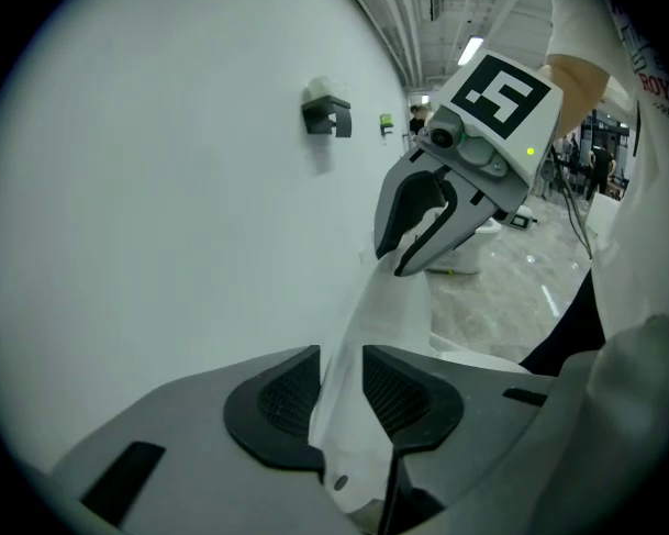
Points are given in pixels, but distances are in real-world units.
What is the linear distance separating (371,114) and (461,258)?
4.316 ft

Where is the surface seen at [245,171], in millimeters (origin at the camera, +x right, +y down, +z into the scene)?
(-203, -216, 321)

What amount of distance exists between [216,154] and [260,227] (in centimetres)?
19.3

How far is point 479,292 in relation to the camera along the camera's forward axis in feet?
3.080

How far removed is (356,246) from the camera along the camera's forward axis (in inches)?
37.35

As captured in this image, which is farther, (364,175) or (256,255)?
(364,175)

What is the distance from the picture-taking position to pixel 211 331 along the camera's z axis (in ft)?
0.970

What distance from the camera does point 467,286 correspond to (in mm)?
1016

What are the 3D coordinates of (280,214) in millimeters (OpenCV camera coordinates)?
(-150, -147, 438)

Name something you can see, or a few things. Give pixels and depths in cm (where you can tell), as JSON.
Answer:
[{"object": "lid", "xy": [391, 310]}, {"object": "dark bracket", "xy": [329, 114], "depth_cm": 42.7}]

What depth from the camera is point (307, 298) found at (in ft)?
1.915

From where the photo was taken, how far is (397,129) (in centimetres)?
193.8

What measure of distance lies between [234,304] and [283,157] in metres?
0.411

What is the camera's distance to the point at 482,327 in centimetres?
75.0

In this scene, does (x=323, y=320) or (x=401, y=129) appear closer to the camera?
(x=323, y=320)

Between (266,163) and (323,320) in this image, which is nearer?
(266,163)

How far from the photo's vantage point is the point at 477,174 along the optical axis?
9.2 centimetres

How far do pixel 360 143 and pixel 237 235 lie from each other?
93.5 cm
